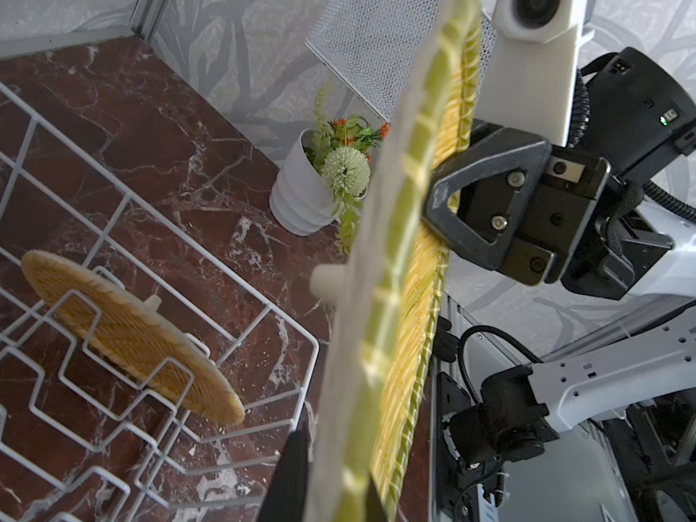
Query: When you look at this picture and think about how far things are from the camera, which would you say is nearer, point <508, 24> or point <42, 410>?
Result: Point <508, 24>.
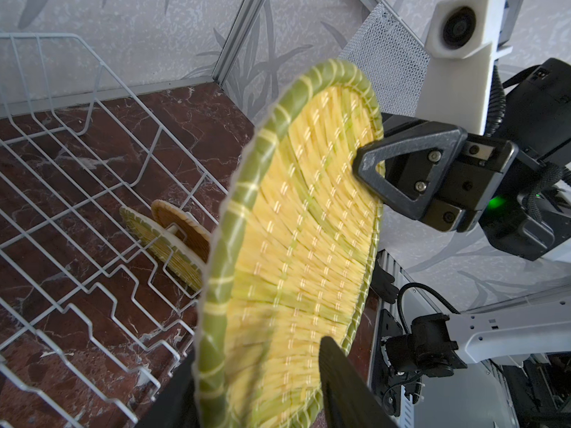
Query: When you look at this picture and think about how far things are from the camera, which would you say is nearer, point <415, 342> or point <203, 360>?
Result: Point <203, 360>.
